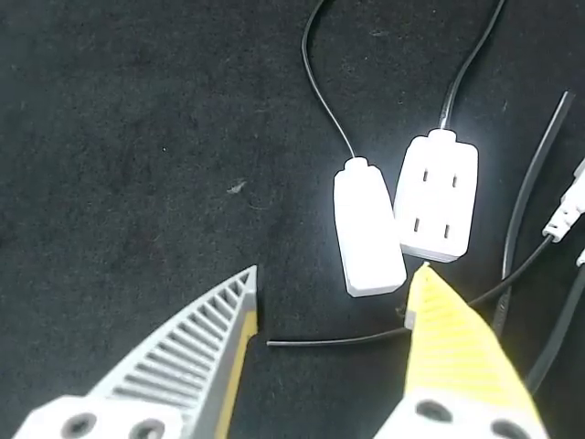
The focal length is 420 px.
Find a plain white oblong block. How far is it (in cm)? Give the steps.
Pixel: (375, 270)
Edges: (354, 158), (378, 293)
Size in the image = sqrt((378 - 354)**2 + (293 - 158)**2) = 137 px
Physical size ~ 5.3 cm
Depth = focal length * physical size / size in the image = 420 * 5.3 / 137 = 16.2 cm
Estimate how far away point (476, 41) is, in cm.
20.0
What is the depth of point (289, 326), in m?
0.172
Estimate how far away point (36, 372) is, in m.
0.174
